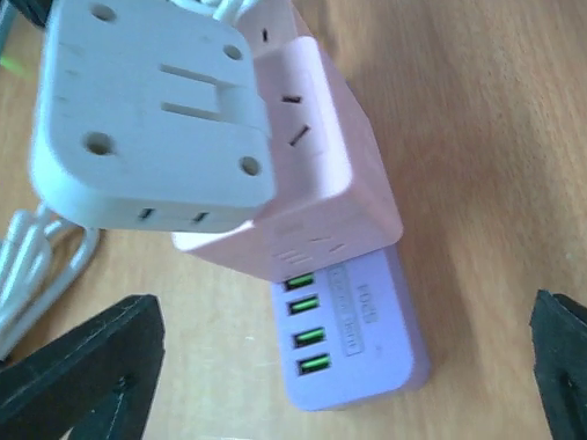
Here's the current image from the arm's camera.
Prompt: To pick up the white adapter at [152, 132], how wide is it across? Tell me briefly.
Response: Roughly 2.2 inches.

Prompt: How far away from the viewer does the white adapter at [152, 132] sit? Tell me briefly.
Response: I'd say 4.1 inches.

